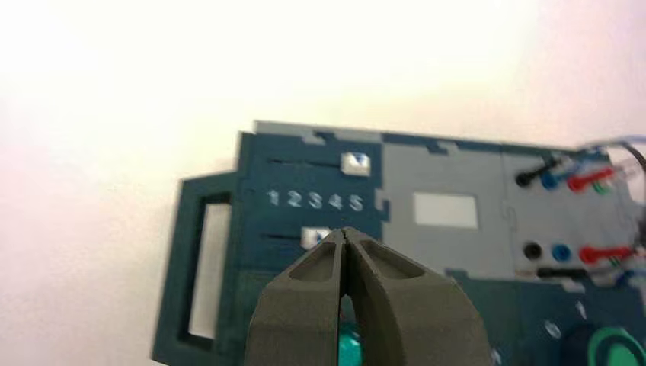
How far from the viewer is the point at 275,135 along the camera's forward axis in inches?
9.85

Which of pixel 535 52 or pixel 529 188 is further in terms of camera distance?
pixel 535 52

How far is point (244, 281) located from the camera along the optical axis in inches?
8.63

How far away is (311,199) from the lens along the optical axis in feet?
0.785

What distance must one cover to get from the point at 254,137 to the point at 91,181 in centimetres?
18.7

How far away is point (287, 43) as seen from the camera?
1.241 ft

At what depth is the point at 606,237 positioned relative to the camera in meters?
0.254

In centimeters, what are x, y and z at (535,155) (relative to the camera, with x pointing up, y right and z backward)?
(2.3, 17.5, -26.9)

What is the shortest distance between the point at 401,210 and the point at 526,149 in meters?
0.121

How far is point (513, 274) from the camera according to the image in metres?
0.239

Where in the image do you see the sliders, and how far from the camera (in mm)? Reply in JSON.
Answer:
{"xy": [356, 162], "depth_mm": 239}

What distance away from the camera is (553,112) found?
387mm

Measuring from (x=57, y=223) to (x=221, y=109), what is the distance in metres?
0.186

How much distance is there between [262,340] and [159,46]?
0.385 meters

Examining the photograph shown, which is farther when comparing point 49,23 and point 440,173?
point 49,23

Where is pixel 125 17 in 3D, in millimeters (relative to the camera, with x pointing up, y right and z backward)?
(188, -222, -368)

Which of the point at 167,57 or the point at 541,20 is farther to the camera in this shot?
the point at 541,20

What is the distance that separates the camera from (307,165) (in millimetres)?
246
